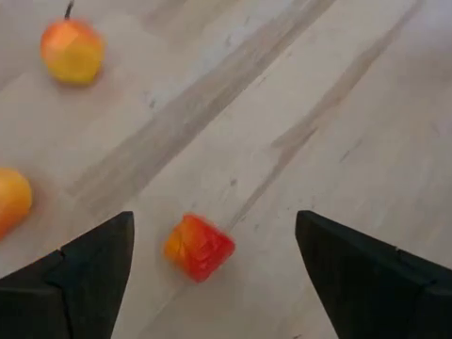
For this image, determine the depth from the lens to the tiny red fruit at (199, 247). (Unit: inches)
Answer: Looks like 4.9in.
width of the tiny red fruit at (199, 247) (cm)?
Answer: About 2.5cm across.
